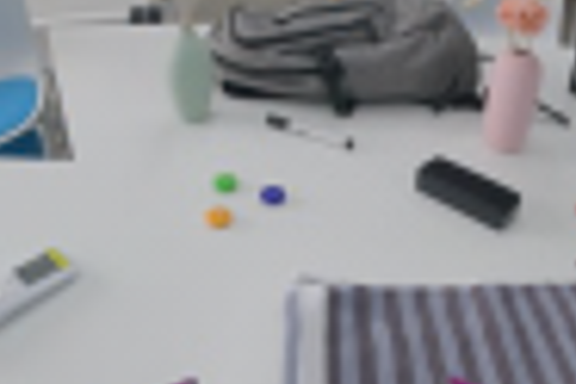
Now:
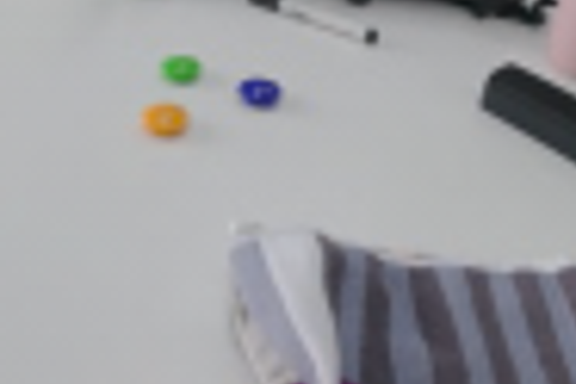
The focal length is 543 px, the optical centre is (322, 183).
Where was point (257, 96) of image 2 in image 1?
[273, 197]
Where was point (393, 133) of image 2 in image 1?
[354, 214]
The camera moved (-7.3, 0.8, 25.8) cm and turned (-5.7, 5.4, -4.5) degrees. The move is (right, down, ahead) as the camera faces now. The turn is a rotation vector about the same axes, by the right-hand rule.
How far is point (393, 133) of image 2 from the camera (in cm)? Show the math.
Same point in image 1: (354, 214)
Lens distortion: small
Without the rotation = (354, 214) rotated by (5.7, -5.4, 4.5) degrees = (302, 160)
Disparity in x = 302 − 393 = -91 px
Pixels from centre = 302 − 322 = -20 px
Depth = (focal length × move right − pixels from centre × move ahead) / disparity = (543 × (-7.3) − (-20) × 25.8) / (-91) = (-3963.9 − (-516)) / (-91) = -3447.9 / (-91) = 37.9 cm
